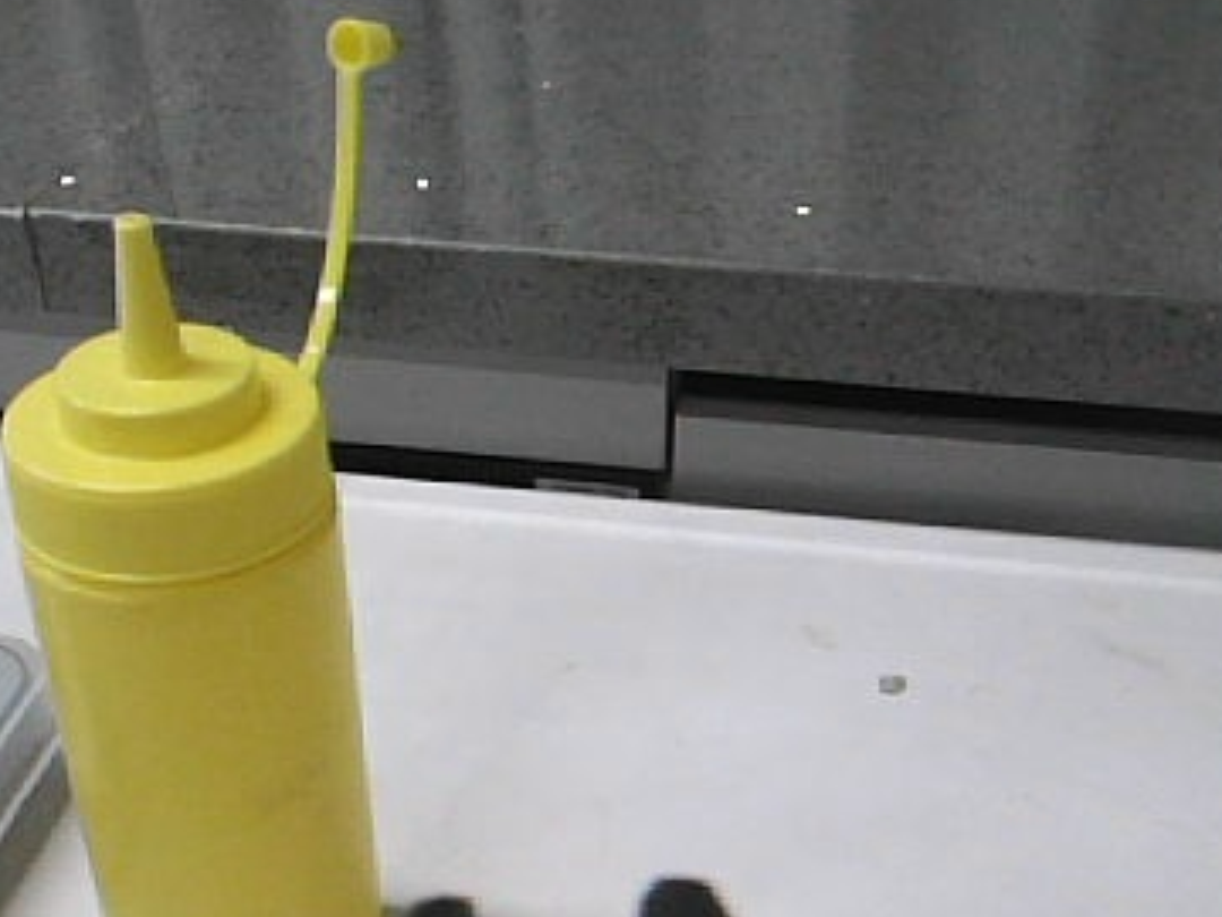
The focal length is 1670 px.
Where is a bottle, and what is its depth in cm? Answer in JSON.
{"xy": [171, 470], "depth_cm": 30.2}
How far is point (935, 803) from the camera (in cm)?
46.6
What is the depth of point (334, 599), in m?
0.336
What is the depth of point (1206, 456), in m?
0.558
